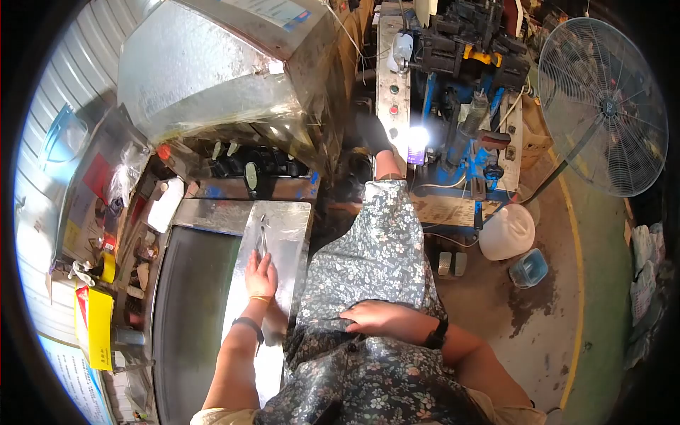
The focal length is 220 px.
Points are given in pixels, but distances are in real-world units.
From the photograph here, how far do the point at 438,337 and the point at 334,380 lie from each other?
233 millimetres

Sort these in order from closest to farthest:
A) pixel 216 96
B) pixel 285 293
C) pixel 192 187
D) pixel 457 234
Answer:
pixel 216 96 → pixel 285 293 → pixel 192 187 → pixel 457 234

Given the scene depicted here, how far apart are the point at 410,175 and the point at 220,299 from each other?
86.9 cm

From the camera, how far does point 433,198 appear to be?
0.915 meters

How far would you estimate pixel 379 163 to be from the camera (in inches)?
27.54

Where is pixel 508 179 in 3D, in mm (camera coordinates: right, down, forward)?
(688, -134, 742)

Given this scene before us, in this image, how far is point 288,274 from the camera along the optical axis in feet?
1.932

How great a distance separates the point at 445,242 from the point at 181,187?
5.131 ft

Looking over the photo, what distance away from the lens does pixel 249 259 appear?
2.020 feet

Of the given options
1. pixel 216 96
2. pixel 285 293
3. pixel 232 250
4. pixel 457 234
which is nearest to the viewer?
pixel 216 96

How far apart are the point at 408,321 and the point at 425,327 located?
3.7 cm

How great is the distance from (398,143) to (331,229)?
1.737ft

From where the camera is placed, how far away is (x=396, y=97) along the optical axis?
0.756 m

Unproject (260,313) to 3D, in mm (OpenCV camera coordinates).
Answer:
(-223, 264, 481)

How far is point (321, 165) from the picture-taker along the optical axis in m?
0.829

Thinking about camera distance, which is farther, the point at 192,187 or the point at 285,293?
the point at 192,187

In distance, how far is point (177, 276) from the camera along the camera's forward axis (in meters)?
0.648

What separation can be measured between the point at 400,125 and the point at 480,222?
0.479 m

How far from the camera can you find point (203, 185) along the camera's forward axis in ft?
2.990

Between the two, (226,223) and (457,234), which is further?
(457,234)

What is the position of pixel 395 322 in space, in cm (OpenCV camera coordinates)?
(9.4, 22.3, 38.6)

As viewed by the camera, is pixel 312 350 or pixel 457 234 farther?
pixel 457 234

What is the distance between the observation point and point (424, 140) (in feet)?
2.698
